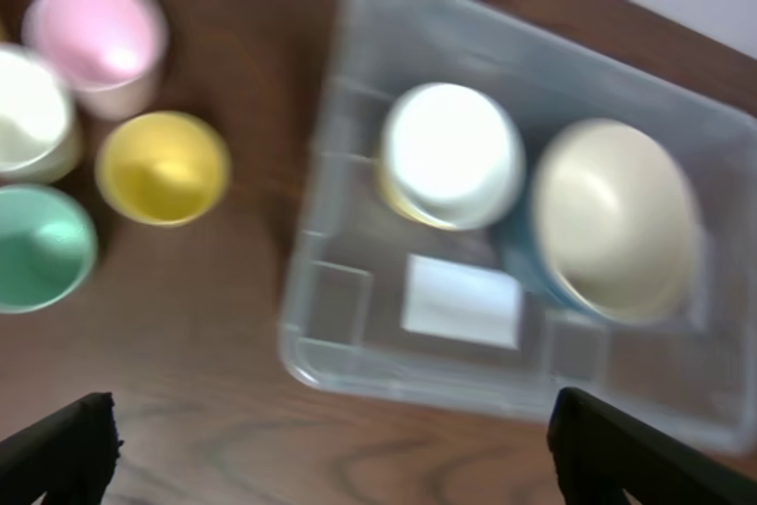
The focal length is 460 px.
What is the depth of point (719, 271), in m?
0.41
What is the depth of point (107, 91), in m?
0.30
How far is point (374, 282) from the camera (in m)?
0.42
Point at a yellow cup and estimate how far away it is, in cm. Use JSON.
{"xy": [163, 160], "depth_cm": 36.3}
